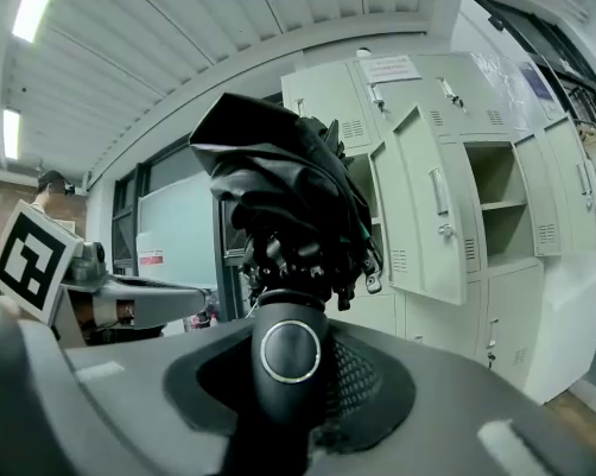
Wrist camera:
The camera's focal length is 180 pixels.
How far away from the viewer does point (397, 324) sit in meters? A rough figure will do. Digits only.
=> 0.5
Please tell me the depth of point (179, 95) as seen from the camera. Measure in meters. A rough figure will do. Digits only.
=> 1.4
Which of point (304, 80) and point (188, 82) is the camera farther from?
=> point (188, 82)
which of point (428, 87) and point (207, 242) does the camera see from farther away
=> point (207, 242)
